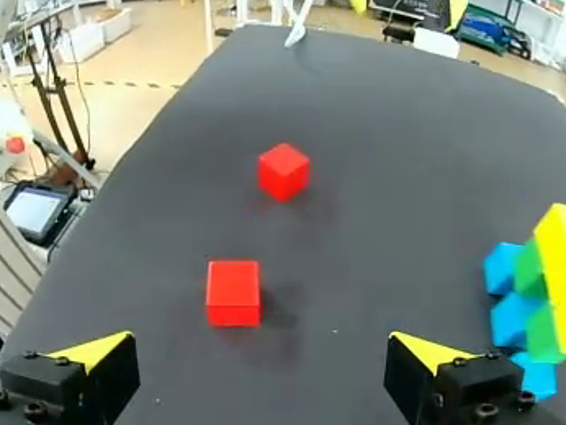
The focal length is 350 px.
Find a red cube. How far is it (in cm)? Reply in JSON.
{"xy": [283, 172], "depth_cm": 25.9}
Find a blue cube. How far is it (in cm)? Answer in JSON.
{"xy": [498, 265], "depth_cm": 22.0}
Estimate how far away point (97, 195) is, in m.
0.278
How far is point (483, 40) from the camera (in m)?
2.790
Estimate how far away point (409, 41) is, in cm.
239.0
